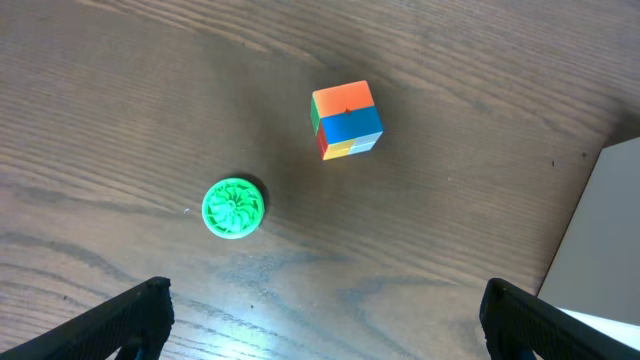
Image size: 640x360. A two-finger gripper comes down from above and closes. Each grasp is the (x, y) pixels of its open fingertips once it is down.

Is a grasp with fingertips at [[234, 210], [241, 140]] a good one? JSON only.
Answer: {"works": false, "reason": "finger_hits_object"}

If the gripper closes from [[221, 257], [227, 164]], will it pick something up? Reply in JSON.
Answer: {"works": true}

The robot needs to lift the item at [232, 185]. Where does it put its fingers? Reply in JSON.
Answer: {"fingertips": [[210, 244], [260, 178]]}

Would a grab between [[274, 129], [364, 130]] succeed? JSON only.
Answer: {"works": false, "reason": "finger_hits_object"}

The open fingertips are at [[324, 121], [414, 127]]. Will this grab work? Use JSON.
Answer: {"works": false, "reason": "finger_hits_object"}

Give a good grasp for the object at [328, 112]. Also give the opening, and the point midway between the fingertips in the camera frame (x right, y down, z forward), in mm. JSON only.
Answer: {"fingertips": [[299, 139], [383, 115]], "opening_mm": 83, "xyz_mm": [18, -50, 302]}

